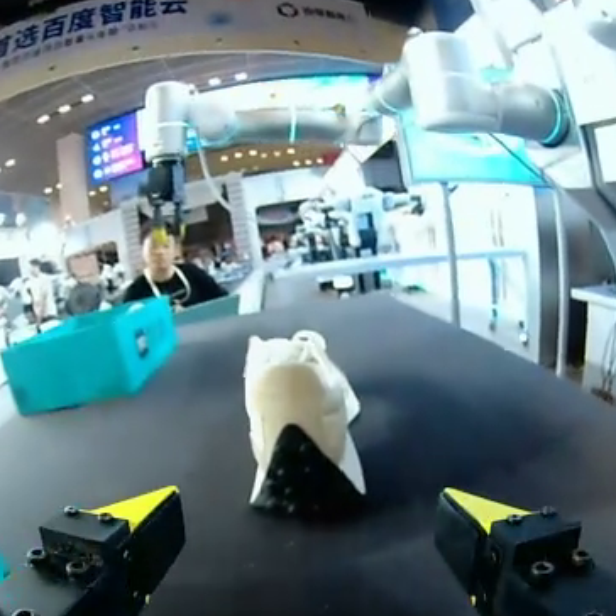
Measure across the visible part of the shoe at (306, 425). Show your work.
True size: about 7.3 cm
Endpoints: (250, 428), (347, 423)
Size in pixels = sqrt((347 - 250)^2 + (428 - 423)^2) = 97 px
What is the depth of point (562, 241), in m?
1.594
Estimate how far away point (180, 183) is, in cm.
70.6
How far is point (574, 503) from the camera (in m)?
0.207
